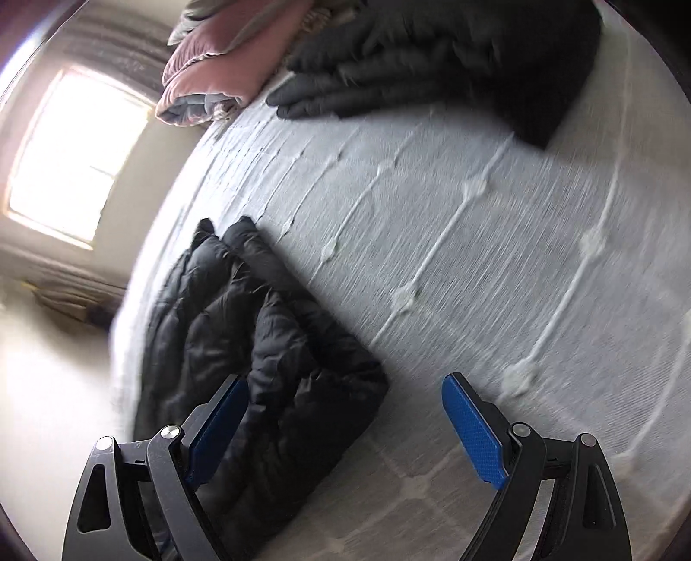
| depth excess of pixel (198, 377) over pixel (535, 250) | 66 mm. |
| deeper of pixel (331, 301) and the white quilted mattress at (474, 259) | Pixel (331, 301). |
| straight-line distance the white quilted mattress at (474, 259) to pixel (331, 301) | 81 mm. |
